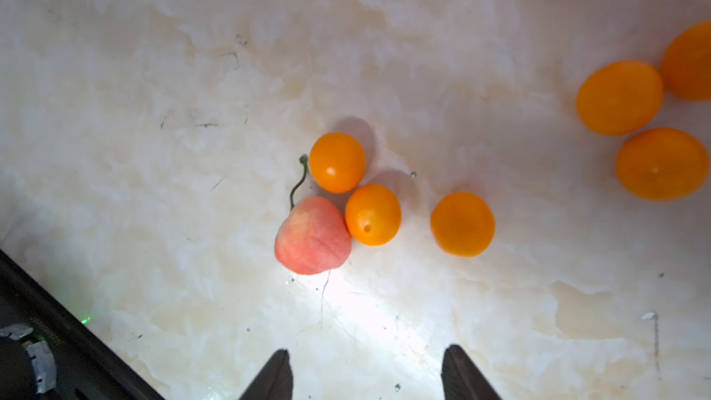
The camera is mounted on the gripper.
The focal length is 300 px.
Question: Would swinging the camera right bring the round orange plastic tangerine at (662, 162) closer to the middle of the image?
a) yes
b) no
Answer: a

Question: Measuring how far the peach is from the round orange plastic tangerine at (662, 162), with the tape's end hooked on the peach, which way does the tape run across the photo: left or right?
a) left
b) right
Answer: b

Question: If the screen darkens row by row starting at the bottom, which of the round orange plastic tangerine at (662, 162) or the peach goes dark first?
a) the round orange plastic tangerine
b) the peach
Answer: b

